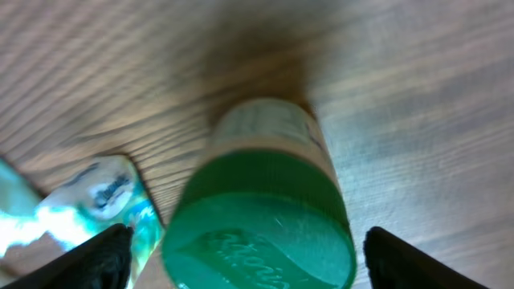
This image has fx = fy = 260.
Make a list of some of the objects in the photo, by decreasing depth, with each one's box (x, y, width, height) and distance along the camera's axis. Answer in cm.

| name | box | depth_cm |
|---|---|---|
| teal plastic packet | [37, 156, 126, 133] | 14.9 |
| green-lidded jar | [162, 99, 195, 190] | 7.6 |

